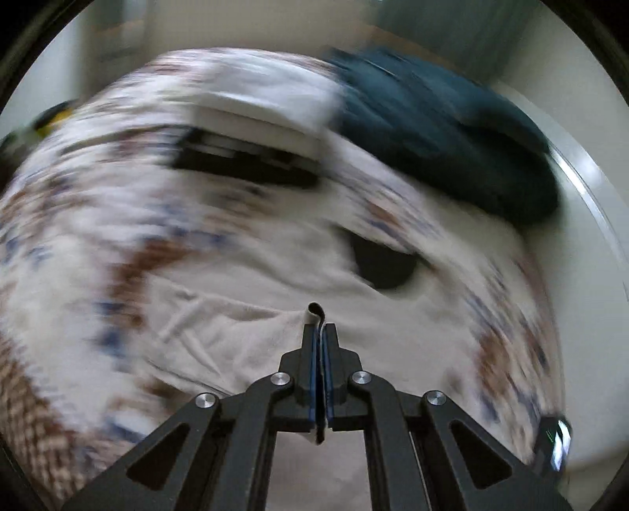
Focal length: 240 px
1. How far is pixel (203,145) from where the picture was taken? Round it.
about 34 cm
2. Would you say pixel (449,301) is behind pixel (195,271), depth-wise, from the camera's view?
yes
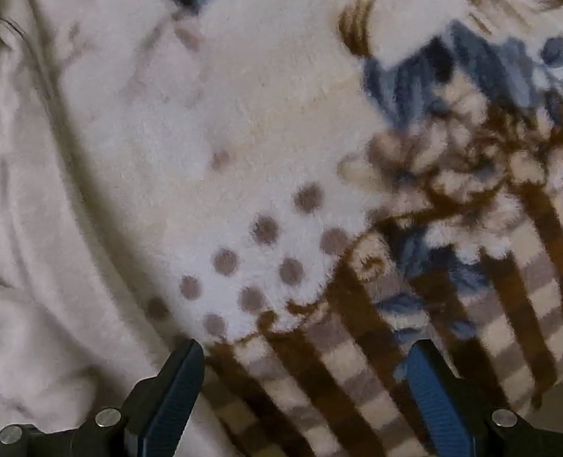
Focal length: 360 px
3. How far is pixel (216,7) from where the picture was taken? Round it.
about 17 cm
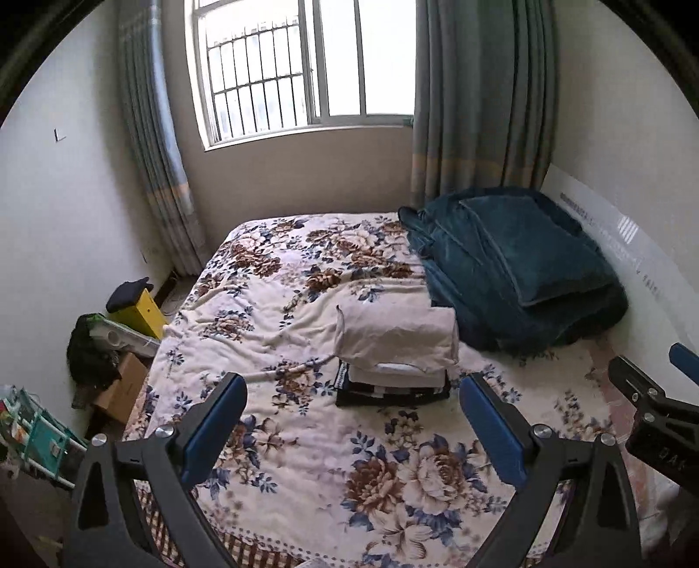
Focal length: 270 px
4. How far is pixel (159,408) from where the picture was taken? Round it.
about 64 cm
